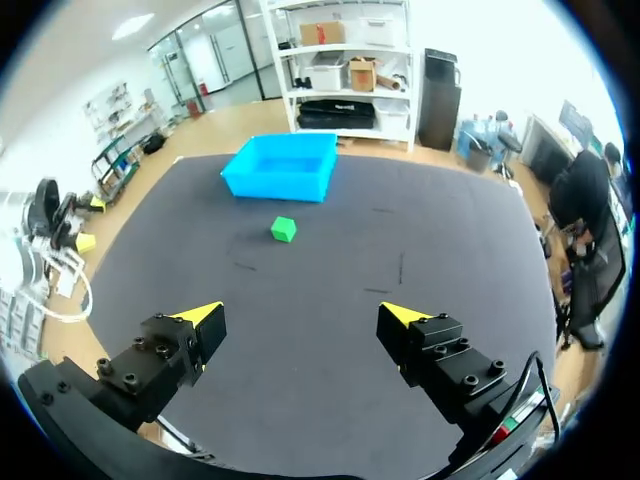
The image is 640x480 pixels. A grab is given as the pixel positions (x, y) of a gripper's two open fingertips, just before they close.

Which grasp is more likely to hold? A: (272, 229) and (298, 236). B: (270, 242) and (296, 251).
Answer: A

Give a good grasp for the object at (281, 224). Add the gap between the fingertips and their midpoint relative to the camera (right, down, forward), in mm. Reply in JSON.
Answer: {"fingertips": [[273, 247], [296, 218]], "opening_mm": 73, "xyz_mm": [-42, -1, 380]}

